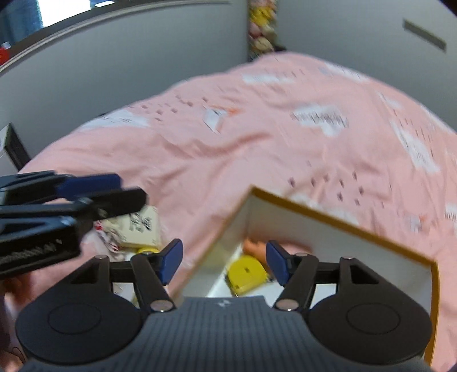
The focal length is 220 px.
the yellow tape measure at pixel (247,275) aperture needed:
0.055 m.
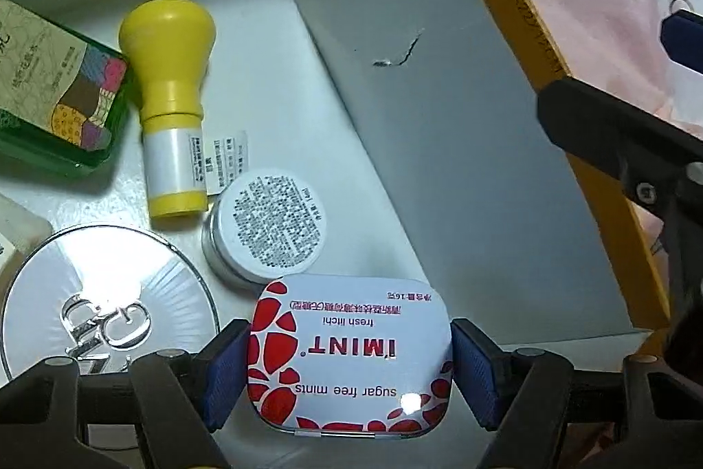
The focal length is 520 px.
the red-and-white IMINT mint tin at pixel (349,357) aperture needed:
0.055 m.
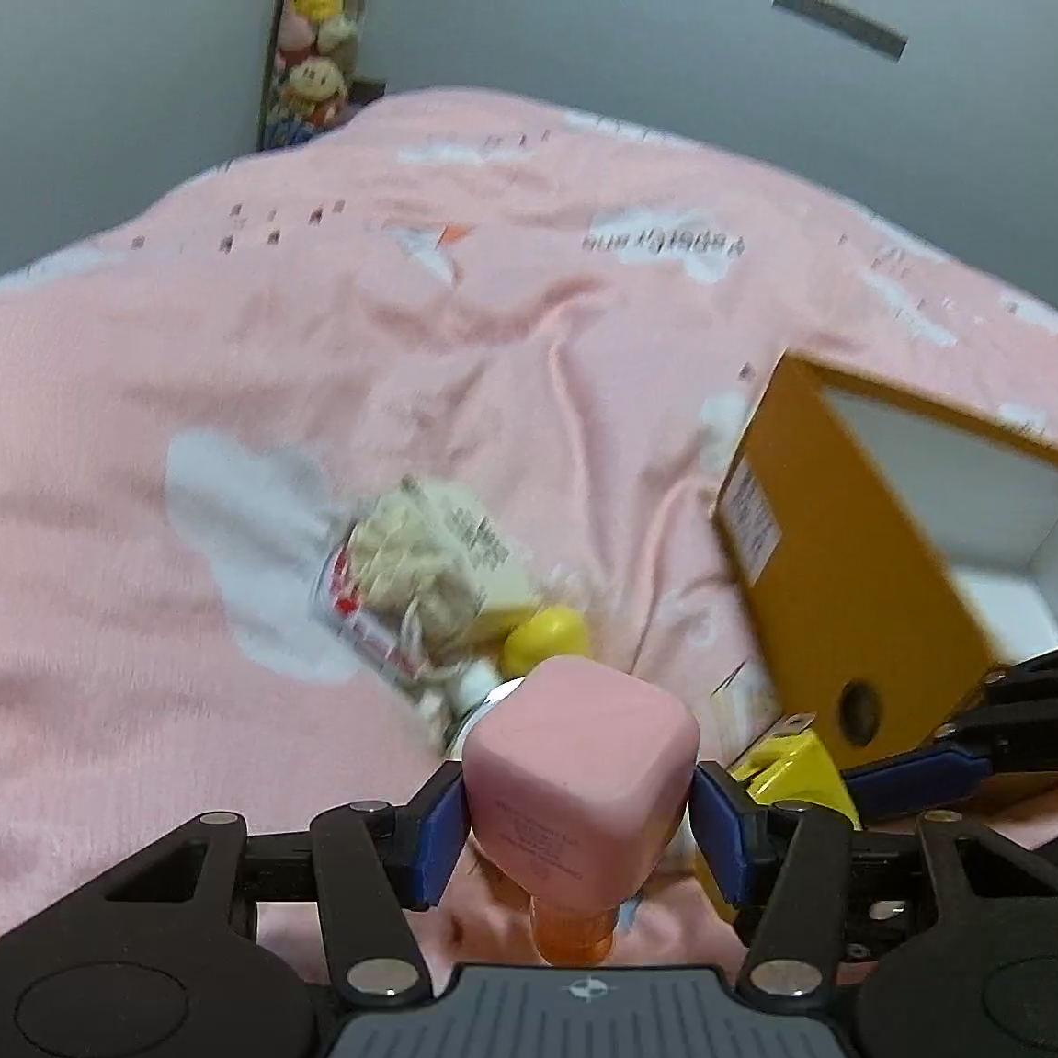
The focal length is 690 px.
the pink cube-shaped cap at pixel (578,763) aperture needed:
0.045 m.
